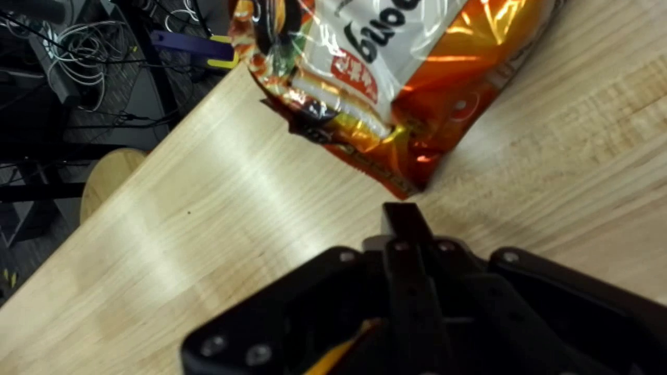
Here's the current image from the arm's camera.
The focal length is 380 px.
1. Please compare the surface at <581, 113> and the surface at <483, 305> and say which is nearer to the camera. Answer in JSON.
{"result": "surface at <483, 305>"}
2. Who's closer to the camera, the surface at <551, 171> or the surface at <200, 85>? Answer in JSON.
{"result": "surface at <551, 171>"}
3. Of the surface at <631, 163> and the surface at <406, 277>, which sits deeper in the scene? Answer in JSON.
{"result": "surface at <631, 163>"}
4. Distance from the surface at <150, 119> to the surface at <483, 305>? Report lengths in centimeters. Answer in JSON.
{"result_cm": 136.8}
